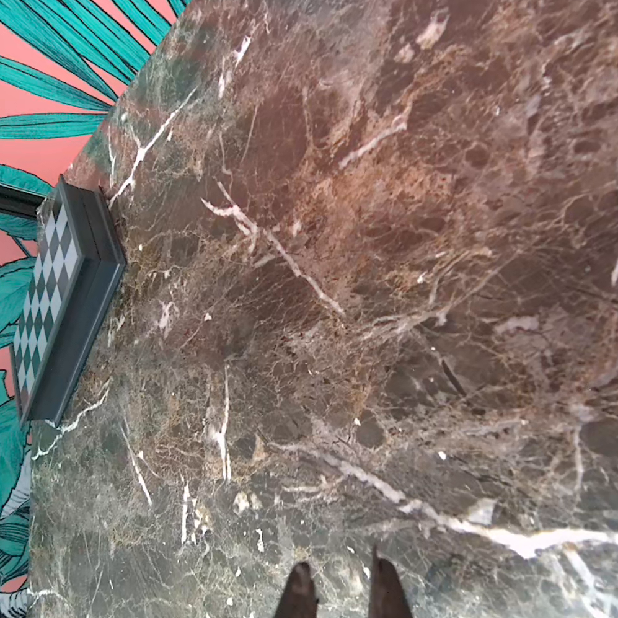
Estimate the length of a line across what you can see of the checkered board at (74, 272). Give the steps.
Physical span ~ 25.1 cm
Opposite edges: (45, 419), (91, 192)
Span in the image = sqrt((91 - 45)**2 + (419 - 192)**2) = 232 px
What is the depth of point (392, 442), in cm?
19.1
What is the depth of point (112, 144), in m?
0.447
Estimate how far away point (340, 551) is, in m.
0.206
